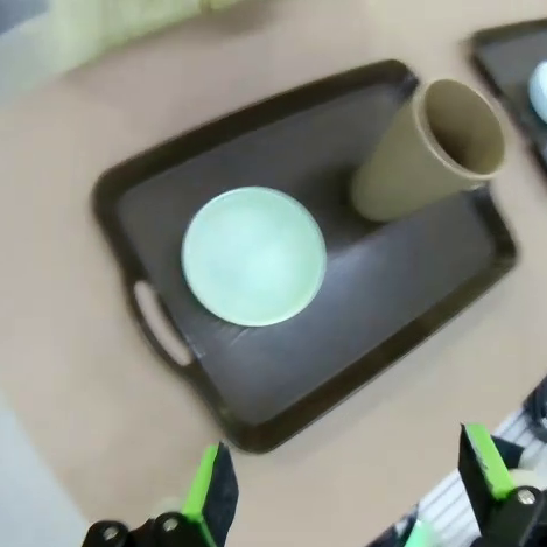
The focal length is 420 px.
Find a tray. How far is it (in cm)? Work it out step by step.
Location: (399, 276)
Edges: (221, 118), (387, 366)
Apparent size = sqrt((387 - 221)^2 + (366 - 118)^2) = 298 px
Physical size ≈ 29.9 cm
Depth = focal length * physical size / apparent size = 420 * 29.9 / 298 = 42.1 cm
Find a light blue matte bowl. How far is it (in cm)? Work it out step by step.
Location: (254, 247)
Edges: (254, 187), (254, 325)
Apparent size = 325 - 187 = 138 px
Physical size ≈ 12.8 cm
Depth = focal length * physical size / apparent size = 420 * 12.8 / 138 = 39.0 cm
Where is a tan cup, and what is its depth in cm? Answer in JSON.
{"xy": [451, 140], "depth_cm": 34.7}
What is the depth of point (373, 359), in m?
0.421
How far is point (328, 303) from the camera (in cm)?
42.2
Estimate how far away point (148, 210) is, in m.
0.356
